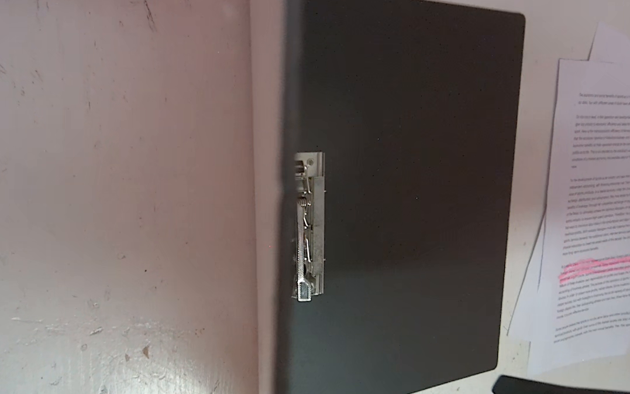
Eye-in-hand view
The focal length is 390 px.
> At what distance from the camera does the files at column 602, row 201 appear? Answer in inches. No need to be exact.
~18 in
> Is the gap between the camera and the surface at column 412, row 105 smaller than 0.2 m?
No
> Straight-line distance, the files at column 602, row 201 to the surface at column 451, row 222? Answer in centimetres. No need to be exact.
~21 cm
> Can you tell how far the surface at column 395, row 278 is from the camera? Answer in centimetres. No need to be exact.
~34 cm
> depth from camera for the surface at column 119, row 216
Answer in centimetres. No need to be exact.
~23 cm
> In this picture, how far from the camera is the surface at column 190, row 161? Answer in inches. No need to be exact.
~10 in
